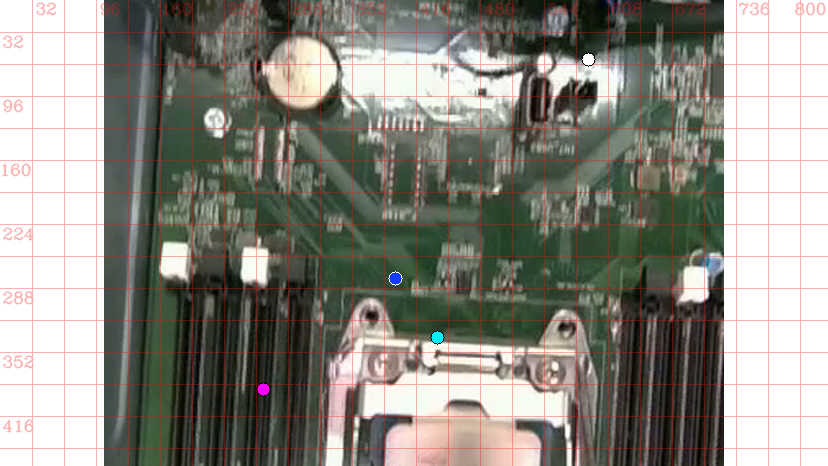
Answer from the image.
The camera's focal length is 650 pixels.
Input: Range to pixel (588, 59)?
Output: Pixel (588, 59) sits about 18.9 centimeters away.
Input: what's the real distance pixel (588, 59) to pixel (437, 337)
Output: About 9.1 centimeters apart.
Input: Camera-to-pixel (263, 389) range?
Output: That's 17.9 centimeters.
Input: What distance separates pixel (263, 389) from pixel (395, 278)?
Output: About 4.8 centimeters.
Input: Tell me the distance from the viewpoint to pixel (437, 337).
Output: Depth: 18.2 centimeters.
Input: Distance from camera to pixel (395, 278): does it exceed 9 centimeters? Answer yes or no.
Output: yes
